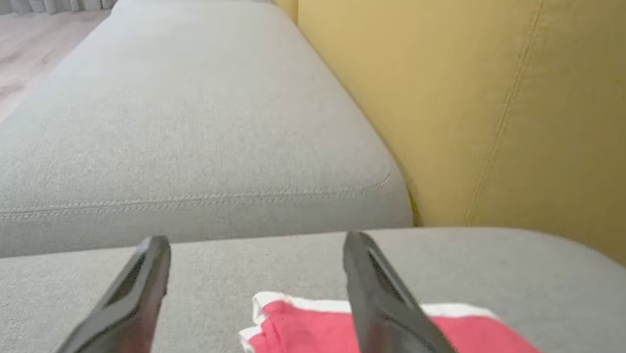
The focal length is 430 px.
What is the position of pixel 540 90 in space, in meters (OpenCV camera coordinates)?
(0.200, -0.076, 0.420)

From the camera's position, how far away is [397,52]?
0.610 meters

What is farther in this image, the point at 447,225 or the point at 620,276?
the point at 447,225

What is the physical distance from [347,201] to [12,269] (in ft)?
1.100

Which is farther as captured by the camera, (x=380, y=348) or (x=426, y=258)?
(x=426, y=258)

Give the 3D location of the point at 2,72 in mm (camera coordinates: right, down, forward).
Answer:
(-1416, -483, 1818)

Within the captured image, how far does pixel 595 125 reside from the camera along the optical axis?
431 millimetres

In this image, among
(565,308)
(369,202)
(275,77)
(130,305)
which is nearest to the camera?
(130,305)

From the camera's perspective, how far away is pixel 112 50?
2.654 ft

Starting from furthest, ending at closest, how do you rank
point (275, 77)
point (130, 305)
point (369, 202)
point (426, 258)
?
point (275, 77) > point (369, 202) > point (426, 258) > point (130, 305)

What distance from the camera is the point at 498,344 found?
0.726 ft

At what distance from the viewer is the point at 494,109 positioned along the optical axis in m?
0.446

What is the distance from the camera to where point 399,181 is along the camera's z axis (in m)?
0.533

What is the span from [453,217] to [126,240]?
14.34 inches

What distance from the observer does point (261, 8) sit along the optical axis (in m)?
1.256

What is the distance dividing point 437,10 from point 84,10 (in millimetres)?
3273

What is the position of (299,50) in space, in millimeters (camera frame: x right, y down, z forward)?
(-29, -250, 883)

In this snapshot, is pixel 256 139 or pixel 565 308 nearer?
pixel 565 308

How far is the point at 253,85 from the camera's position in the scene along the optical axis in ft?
2.199

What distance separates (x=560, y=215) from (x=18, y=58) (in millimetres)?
2368

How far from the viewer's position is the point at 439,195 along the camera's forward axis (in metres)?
0.521

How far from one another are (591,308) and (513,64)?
21.9 cm

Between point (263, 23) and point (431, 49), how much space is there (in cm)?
63.8
